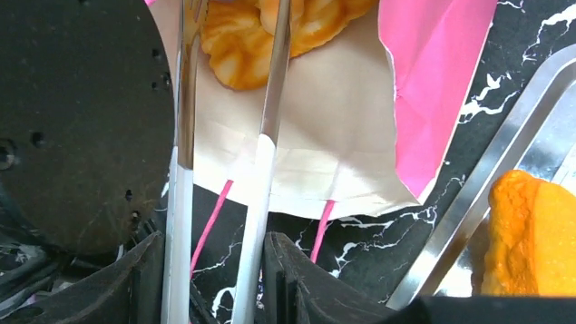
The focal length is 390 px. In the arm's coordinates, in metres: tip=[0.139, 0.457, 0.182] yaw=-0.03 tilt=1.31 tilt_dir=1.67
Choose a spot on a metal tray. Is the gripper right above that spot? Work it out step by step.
Metal tray: at (557, 137)
Spot straight below the gripper: (317, 299)
Error right in the image ≈ 0.169 m
Error up in the image ≈ 0.090 m
Image right, in the arm's axes = (cos(yaw), sin(yaw)) = (cos(-0.03), sin(-0.03)) = (1.000, -0.030)
Image up, in the arm's axes = (-sin(yaw), cos(yaw)) = (0.030, 1.000)
Move = error right × image right + error up × image up = 0.169 × (1.000, -0.030) + 0.090 × (0.030, 1.000) = (0.172, 0.085) m
Goal = tip + move = (0.139, 0.457) + (0.172, 0.085) = (0.311, 0.542) m
Length of the move = √(0.172² + 0.085²) = 0.192 m
Lined up (within 0.02 m)? 0.192 ≥ 0.02, so no
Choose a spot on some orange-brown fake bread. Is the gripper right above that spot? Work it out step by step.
Orange-brown fake bread: at (237, 44)
Spot straight below the gripper: (317, 299)
Error right in the image ≈ -0.027 m
Error up in the image ≈ 0.185 m
Image right, in the arm's axes = (cos(yaw), sin(yaw)) = (cos(-0.03), sin(-0.03)) = (1.000, -0.030)
Image up, in the arm's axes = (-sin(yaw), cos(yaw)) = (0.030, 1.000)
Move = error right × image right + error up × image up = -0.027 × (1.000, -0.030) + 0.185 × (0.030, 1.000) = (-0.021, 0.186) m
Goal = tip + move = (0.139, 0.457) + (-0.021, 0.186) = (0.118, 0.643) m
Length of the move = √((-0.021)² + 0.186²) = 0.187 m
Lined up (within 0.02 m)? 0.187 ≥ 0.02, so no
